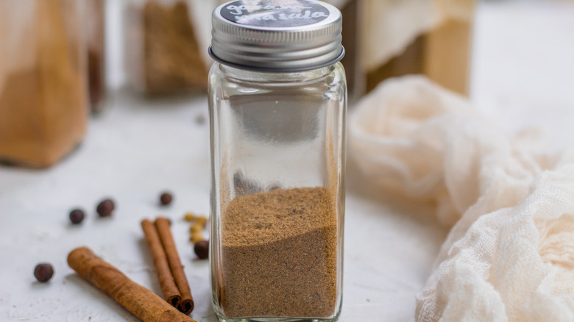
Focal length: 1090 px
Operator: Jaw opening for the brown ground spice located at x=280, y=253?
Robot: roughly 42 mm
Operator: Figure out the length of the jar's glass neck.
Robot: roughly 37 mm
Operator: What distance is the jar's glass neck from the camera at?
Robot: roughly 358 mm
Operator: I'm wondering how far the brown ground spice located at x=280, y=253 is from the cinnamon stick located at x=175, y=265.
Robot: roughly 63 mm
